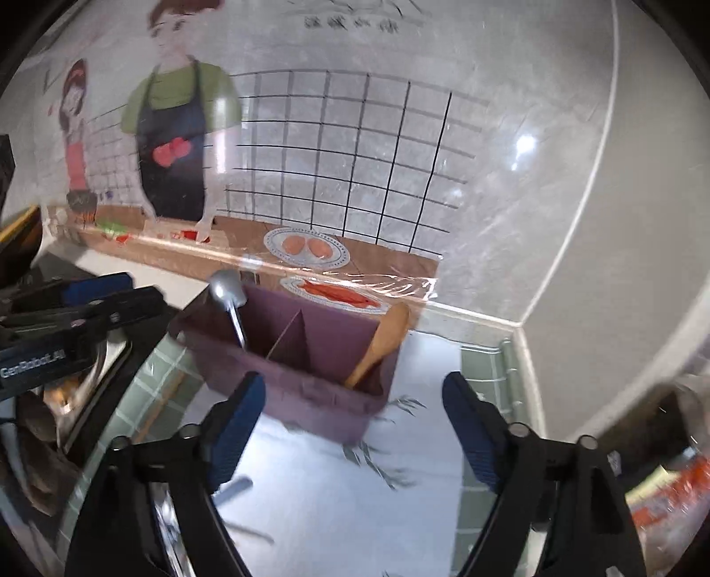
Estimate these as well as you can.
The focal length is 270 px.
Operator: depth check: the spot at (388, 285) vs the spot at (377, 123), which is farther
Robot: the spot at (388, 285)
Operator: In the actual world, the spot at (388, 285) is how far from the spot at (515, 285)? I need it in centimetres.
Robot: 17 cm
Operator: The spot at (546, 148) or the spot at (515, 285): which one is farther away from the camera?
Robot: the spot at (515, 285)
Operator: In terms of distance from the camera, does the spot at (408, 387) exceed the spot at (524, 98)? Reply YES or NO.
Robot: YES
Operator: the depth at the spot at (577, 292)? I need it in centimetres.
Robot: 22 cm
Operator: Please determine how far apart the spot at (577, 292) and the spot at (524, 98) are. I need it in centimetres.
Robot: 21 cm
